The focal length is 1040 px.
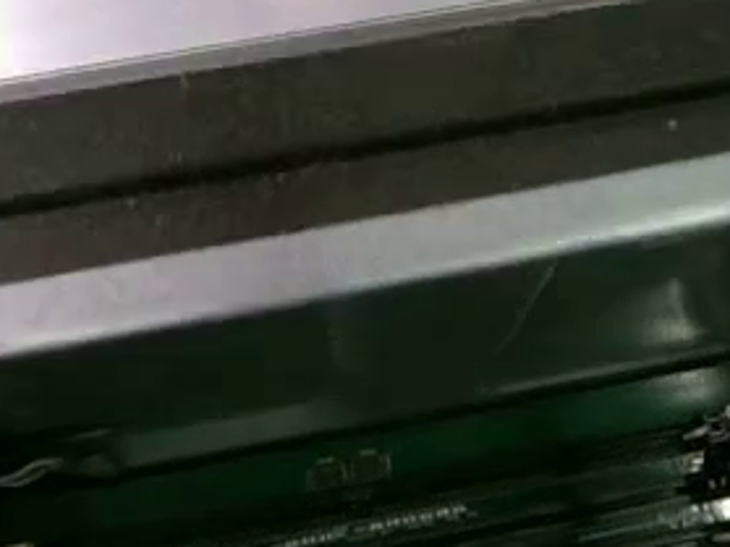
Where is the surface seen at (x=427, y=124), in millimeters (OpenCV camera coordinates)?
(5, -11, 75)

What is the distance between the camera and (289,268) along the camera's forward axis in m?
0.074

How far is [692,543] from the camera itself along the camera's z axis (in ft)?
0.686

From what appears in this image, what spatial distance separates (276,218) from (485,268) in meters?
0.015

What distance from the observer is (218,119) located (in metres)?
0.074

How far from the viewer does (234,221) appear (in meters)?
0.074

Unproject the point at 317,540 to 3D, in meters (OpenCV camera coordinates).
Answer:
(-0.009, 0.052, 0.212)

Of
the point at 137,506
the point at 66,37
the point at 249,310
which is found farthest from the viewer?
the point at 66,37

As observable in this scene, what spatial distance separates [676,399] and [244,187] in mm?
165

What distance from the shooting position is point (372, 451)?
21.7 centimetres

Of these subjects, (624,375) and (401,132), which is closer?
(401,132)

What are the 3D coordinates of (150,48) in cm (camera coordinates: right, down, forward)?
(-5.6, -5.9, 26.8)

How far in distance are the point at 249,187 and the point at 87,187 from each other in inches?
0.45

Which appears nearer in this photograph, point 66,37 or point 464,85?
point 464,85

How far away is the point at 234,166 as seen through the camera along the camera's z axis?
0.074 m

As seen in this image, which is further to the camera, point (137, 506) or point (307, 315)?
point (137, 506)

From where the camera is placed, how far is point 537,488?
214 mm

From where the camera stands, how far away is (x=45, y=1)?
0.272 meters

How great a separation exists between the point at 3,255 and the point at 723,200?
5.2cm

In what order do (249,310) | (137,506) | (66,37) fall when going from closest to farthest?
(249,310) → (137,506) → (66,37)

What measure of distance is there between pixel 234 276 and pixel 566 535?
6.12 inches

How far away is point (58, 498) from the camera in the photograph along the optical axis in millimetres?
215
